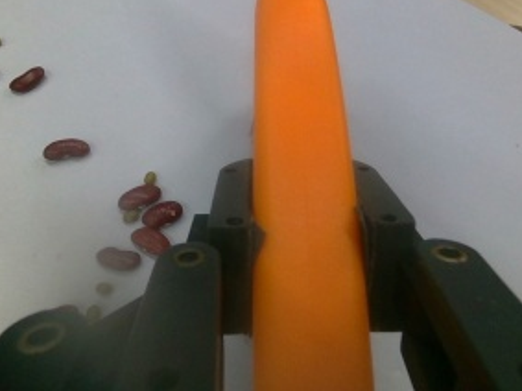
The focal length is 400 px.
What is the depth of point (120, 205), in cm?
15.2
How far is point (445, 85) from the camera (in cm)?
20.4
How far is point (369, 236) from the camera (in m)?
0.074
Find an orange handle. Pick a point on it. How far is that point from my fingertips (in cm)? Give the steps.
Where the fingertips would meet: at (289, 192), depth ≈ 11.2 cm
Orange handle: at (310, 321), depth ≈ 6.9 cm
Forward = object depth - fingertip depth = 6.9 - 11.2 = -4.3 cm
Right of the fingertips ≈ 0.0 cm
Down from the fingertips ≈ 2.0 cm
Total distance = √(forward² + right² + down²) = √((-4.3)² + 0.0² + 2.0²) = 4.7 cm
